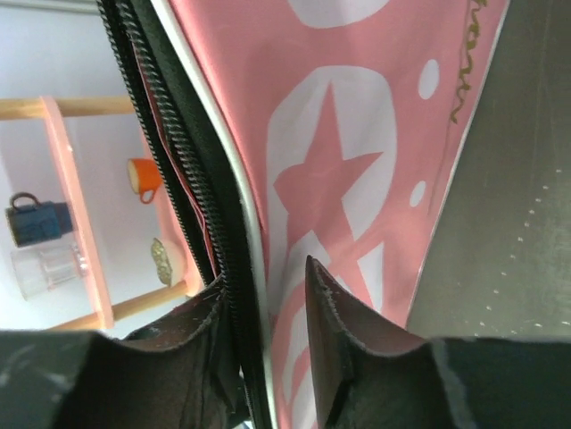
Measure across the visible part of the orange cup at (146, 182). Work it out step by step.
True size ≈ 8.1 cm
Opposite edges: (138, 158), (152, 200)
Apparent size = √((152 − 138)² + (200 − 158)²) = 44 px
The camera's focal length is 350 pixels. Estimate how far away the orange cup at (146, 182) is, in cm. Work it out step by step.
Depth = focal length × true size / apparent size = 350 × 8.1 / 44 = 64.4 cm
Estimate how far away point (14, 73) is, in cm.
64.5
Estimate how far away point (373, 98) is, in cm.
16.5
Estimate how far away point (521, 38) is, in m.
0.200
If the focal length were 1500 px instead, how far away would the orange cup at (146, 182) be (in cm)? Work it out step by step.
Depth = focal length × true size / apparent size = 1500 × 8.1 / 44 = 276.1 cm
